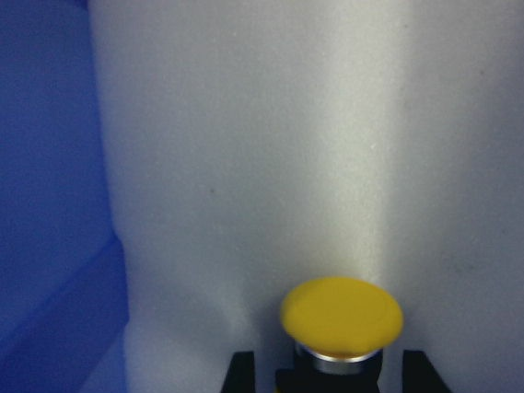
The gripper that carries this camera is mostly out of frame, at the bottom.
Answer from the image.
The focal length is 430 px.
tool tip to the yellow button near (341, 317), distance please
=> ~2.9 cm
